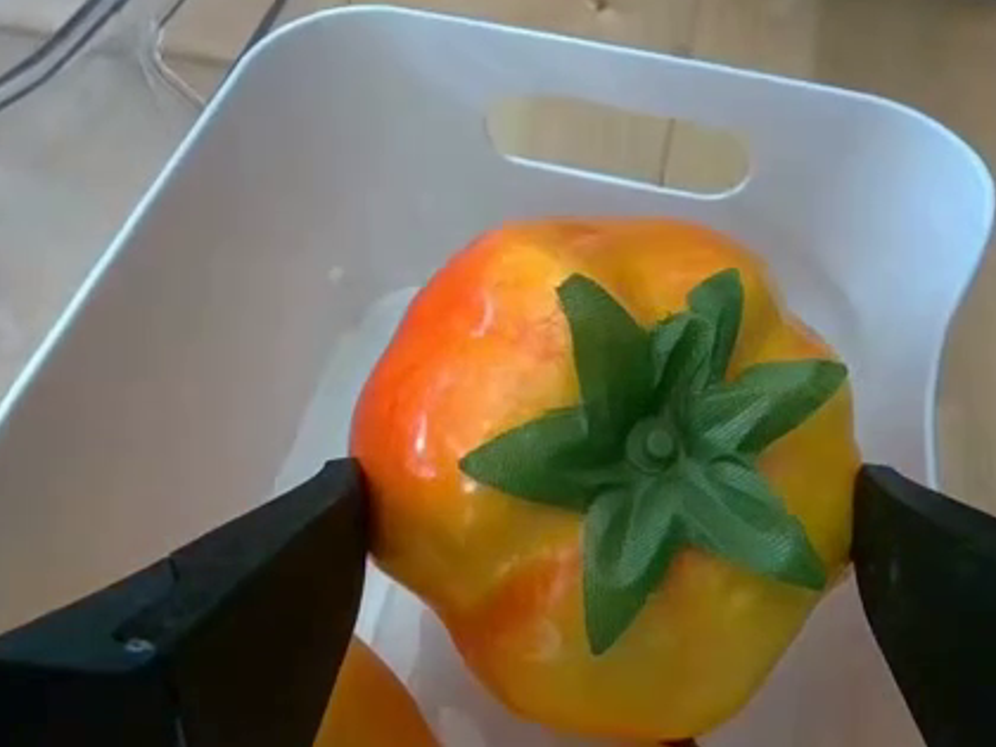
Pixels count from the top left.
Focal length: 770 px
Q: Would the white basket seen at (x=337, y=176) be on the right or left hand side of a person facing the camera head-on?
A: right
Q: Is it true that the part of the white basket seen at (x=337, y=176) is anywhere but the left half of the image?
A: no
